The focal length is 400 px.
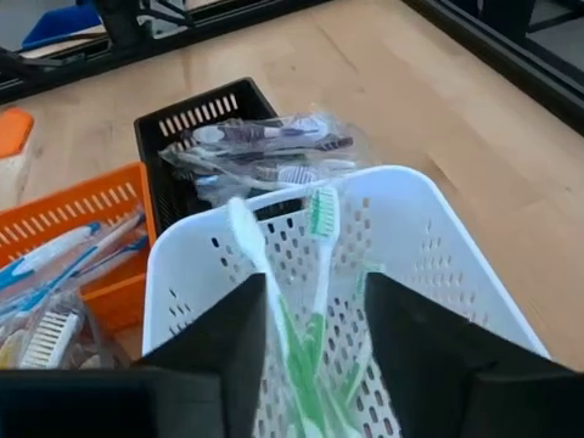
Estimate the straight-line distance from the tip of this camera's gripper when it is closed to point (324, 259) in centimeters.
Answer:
8.4

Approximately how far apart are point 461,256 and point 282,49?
398 mm

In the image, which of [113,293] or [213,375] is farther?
[113,293]

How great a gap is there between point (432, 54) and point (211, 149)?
0.896ft

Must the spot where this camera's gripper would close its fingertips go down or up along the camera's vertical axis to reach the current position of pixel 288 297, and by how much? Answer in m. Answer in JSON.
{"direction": "down", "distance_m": 0.032}

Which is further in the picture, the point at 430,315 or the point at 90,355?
the point at 90,355

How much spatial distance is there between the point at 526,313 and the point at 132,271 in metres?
0.263

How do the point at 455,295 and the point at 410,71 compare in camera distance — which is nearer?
the point at 455,295

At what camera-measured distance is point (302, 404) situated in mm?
174

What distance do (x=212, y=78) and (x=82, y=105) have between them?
17.2cm

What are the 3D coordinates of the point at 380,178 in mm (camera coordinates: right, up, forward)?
(46, 21, 210)

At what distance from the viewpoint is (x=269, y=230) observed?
223 millimetres

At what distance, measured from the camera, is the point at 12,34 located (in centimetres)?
279.2

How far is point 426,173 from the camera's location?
317 mm

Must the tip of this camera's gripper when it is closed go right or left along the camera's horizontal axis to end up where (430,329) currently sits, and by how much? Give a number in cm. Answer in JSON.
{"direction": "right", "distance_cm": 1.9}

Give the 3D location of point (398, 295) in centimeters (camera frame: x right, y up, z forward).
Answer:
(2.4, -1.7, 8.9)

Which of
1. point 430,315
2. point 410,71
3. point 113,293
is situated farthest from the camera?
point 410,71

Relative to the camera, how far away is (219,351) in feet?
0.205

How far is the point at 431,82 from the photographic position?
396 mm

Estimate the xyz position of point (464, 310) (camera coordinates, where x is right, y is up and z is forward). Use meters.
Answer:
(0.080, -0.043, 0.186)

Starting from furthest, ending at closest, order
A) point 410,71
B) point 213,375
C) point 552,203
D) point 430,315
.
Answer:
point 410,71
point 552,203
point 430,315
point 213,375

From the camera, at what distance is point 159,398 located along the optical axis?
34 millimetres

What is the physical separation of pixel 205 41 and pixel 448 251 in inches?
18.99

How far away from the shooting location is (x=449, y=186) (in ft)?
0.998

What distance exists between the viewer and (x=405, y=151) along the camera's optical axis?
0.338m

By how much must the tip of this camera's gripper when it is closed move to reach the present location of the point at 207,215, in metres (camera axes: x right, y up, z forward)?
(-0.052, 0.021, 0.100)

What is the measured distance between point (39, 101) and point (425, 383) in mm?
604
